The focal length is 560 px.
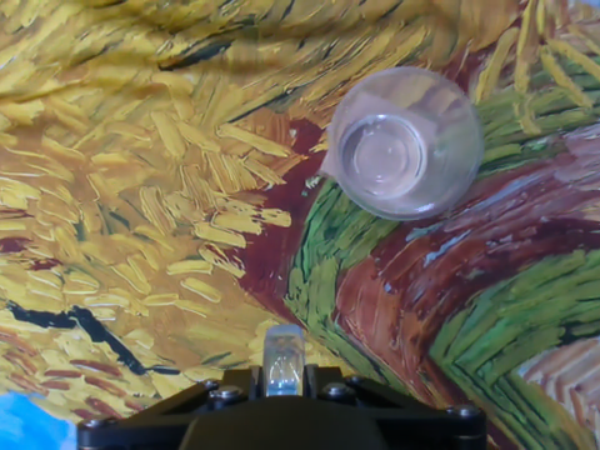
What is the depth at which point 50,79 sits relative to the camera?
1.386 ft

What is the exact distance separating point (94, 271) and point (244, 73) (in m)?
0.190

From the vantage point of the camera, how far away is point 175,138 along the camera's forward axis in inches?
16.88

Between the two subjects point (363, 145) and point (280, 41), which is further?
point (280, 41)

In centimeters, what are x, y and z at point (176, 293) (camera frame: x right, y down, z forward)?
(-9.4, 5.2, 43.2)

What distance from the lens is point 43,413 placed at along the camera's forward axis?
43.4cm

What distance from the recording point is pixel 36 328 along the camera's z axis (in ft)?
1.422

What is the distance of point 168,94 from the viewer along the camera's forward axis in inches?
16.73

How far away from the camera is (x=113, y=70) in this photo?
421 mm

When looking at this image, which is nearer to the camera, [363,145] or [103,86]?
[363,145]

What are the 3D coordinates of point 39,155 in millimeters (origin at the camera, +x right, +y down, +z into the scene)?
(-198, -53, 427)

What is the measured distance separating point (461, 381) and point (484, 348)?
0.031 m

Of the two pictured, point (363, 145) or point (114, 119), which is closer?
point (363, 145)

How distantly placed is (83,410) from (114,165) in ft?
0.620

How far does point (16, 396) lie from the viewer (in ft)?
1.424

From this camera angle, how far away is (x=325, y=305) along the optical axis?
0.432 metres

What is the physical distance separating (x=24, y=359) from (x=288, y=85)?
291 mm

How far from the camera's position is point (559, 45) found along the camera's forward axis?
1.401 feet

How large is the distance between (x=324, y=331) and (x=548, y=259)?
177mm

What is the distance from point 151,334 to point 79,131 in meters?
0.163

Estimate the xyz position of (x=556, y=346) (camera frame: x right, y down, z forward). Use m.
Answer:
(0.194, 0.092, 0.432)
